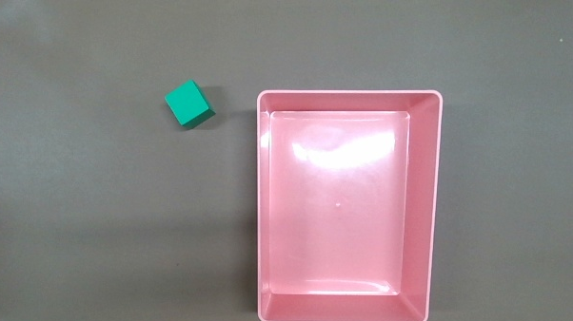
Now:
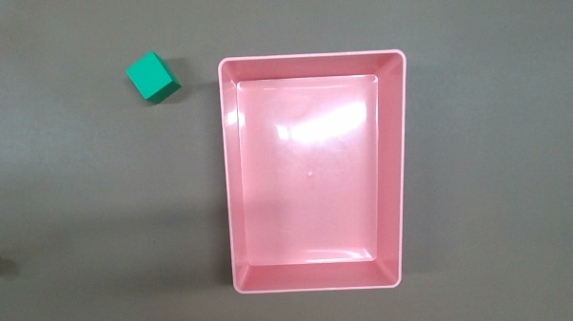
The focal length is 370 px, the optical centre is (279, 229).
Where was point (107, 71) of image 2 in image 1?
[144, 96]
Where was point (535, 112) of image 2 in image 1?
[566, 155]
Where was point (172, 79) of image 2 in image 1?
[209, 106]
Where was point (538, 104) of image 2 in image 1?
[569, 148]
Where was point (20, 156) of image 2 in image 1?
[53, 173]
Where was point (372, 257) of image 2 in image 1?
[396, 292]
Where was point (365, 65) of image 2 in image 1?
[399, 102]
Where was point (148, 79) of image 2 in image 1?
[185, 105]
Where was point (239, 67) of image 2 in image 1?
[276, 99]
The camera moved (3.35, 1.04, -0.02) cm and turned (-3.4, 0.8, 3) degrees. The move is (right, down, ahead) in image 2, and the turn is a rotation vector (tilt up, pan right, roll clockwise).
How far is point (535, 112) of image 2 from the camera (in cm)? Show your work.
Match in image 1: (566, 155)
Lens distortion: small
Without the rotation = (566, 155) rotated by (3.4, -0.8, -3) degrees = (557, 118)
Shift in x = 557 - 535 = 22 px
Pixels from centre = 557 - 279 = 278 px
Depth = (focal length × move right - pixels from centre × move ahead) / shift = (370 × 3.35 - 278 × (-0.02)) / 22 = (1239.5 - (-5.56)) / 22 = 1245.06 / 22 = 56.6 cm
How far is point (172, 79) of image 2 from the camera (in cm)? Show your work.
Match in image 1: (209, 106)
Lens distortion: small
Without the rotation = (209, 106) rotated by (3.4, -0.8, -3) degrees = (195, 85)
Shift in x = 195 - 172 = 23 px
Pixels from centre = 195 - 279 = -84 px
Depth = (focal length × move right - pixels from centre × move ahead) / shift = (370 × 3.35 - (-84) × (-0.02)) / 23 = (1239.5 - 1.68) / 23 = 1237.82 / 23 = 53.8 cm
